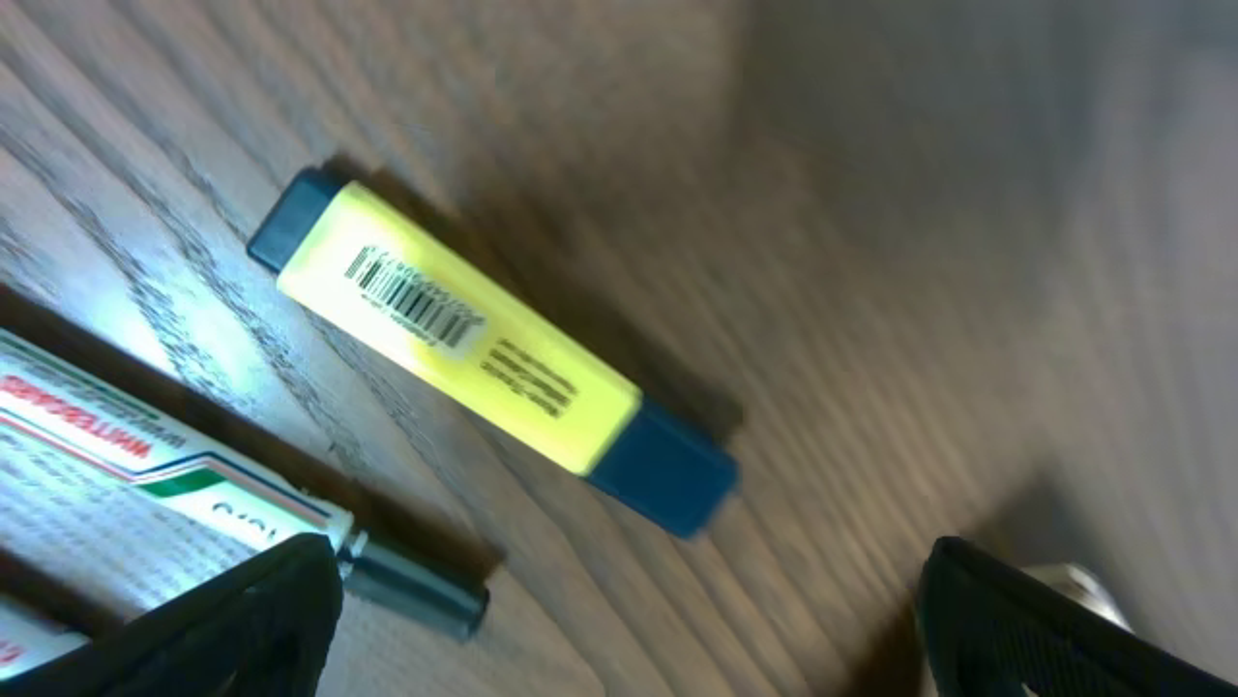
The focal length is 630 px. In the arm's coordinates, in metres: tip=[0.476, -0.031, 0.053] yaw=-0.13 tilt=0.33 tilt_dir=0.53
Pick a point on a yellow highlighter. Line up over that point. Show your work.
Yellow highlighter: pixel (368, 270)
Spot straight below the gripper: (564, 450)
Gap right in the image ≈ -0.038 m
Gap up in the image ≈ 0.040 m
Image right, in the arm's axes = (cos(yaw), sin(yaw)) = (cos(-0.13), sin(-0.13)) = (0.992, -0.130)
Image up, in the arm's axes = (-sin(yaw), cos(yaw)) = (0.130, 0.992)
Move = gap right × image right + gap up × image up = -0.038 × (0.992, -0.130) + 0.040 × (0.130, 0.992) = (-0.032, 0.045) m
Goal = tip + move = (0.476, -0.031) + (-0.032, 0.045) = (0.444, 0.014) m
Distance to move = √((-0.032)² + 0.045²) = 0.055 m
Lined up before moving (within 0.02 m)? 0.055 ≥ 0.02, so no
